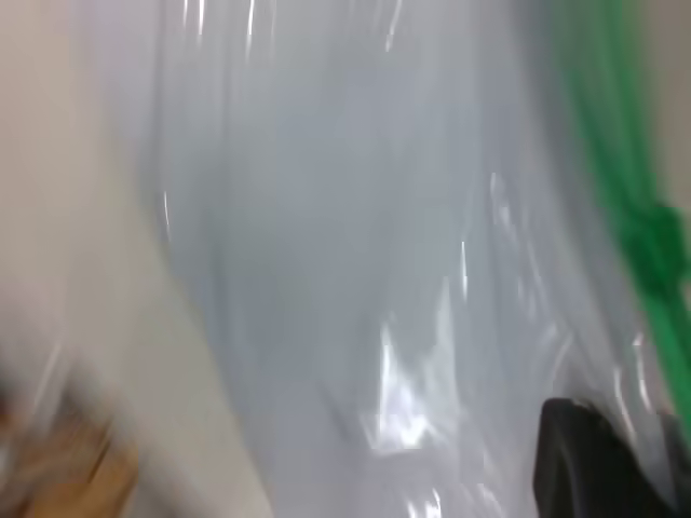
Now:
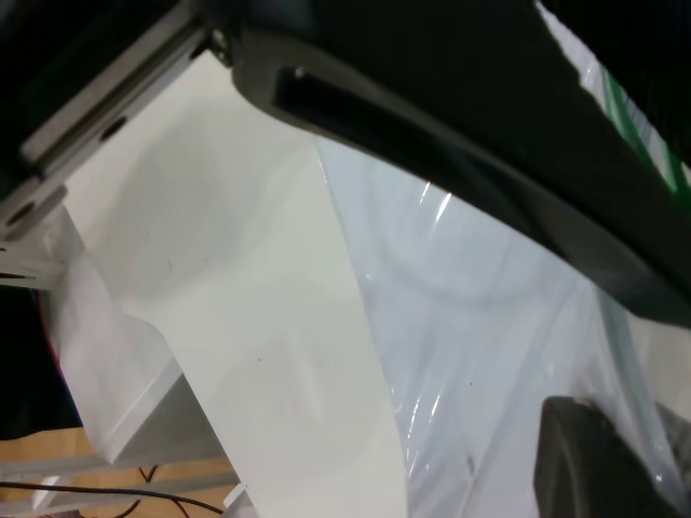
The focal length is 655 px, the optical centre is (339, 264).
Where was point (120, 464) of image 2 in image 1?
[61, 430]
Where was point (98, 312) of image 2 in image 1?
out of view
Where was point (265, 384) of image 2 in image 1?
[44, 264]
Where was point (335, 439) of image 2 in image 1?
[109, 285]
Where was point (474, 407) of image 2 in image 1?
[195, 199]
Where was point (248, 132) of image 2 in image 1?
out of view
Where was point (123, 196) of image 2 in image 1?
out of view
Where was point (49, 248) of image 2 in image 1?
out of view
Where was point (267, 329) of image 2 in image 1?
[28, 212]
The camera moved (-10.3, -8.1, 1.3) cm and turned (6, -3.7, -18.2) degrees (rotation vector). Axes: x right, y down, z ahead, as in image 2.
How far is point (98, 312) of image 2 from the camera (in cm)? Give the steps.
In image 1: out of view, so can't triangulate
Depth ≈ 106.0 cm
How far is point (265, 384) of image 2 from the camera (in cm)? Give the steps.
In image 1: (44, 264)
Lens distortion: small
Without the rotation = (44, 264) rotated by (-6, 3.7, 18.2) degrees = (97, 247)
Disparity in x = 97 − 265 = -168 px
Pixels from centre = 97 − 339 = -242 px
Depth = (focal length × move right − pixels from centre × move ahead) ÷ disparity = (655 × (-10.3) − (-242) × 1.3) ÷ (-168) = (-6746.5 − (-314.6)) ÷ (-168) = -6431.9 ÷ (-168) = 38.3 cm
